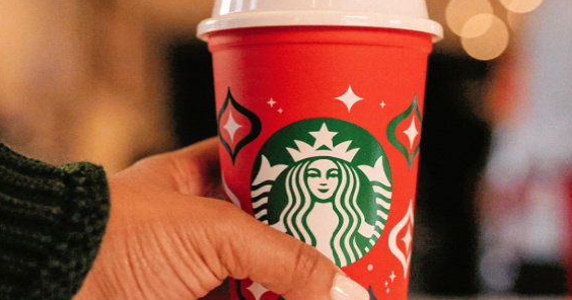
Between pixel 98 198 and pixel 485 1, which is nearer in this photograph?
pixel 98 198

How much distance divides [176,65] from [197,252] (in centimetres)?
1098

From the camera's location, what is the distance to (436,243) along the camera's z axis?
6.32 m

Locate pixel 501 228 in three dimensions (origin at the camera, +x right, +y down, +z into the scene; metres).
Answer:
(0.85, 0.31, 3.36)

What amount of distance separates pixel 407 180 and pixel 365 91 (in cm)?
7

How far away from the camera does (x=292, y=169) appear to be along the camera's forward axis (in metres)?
0.56

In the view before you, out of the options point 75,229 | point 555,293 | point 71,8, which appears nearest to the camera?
point 75,229

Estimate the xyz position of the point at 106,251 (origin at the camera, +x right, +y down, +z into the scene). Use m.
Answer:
(-0.11, 0.06, 0.53)

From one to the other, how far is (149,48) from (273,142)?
390 inches

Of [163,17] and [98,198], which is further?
[163,17]

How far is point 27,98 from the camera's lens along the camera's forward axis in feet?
21.0

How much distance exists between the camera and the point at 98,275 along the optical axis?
0.55m

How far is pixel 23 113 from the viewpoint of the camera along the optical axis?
6323mm

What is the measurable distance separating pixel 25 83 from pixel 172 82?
16.7 ft

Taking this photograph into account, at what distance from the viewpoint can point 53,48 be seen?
21.9 feet

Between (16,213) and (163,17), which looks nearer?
(16,213)

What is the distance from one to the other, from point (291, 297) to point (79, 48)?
269 inches

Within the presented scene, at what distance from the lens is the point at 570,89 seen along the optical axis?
2.16 meters

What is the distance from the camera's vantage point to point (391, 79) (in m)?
0.58

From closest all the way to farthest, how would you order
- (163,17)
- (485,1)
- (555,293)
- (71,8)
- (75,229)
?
(75,229), (555,293), (71,8), (485,1), (163,17)

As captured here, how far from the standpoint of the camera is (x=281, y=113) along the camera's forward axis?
1.88ft

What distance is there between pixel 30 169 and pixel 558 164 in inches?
74.5

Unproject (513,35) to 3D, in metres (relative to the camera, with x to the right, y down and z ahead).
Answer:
(2.55, -1.28, 9.62)
